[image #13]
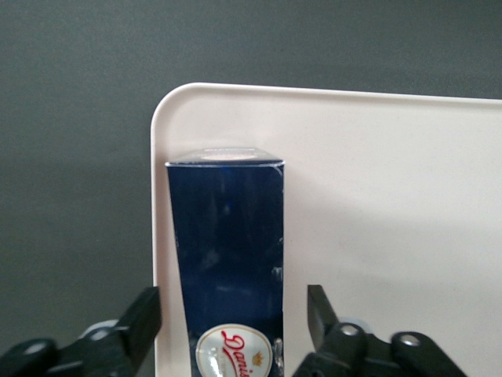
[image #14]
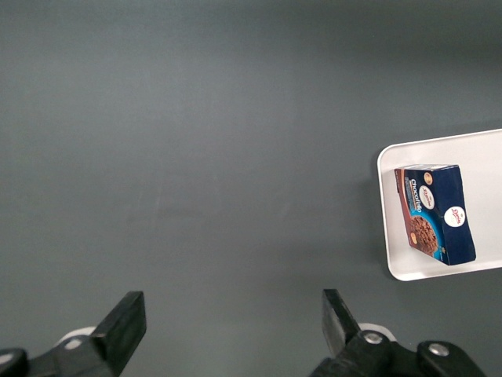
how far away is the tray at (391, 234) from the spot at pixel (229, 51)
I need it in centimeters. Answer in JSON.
{"answer_cm": 46}
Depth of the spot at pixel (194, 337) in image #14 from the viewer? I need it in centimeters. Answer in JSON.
{"answer_cm": 61}
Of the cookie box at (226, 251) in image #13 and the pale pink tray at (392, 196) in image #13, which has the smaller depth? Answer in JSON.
{"answer": "cookie box"}
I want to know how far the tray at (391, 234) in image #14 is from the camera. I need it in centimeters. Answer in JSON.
{"answer_cm": 59}
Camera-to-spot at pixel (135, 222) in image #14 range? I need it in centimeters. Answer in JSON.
{"answer_cm": 59}
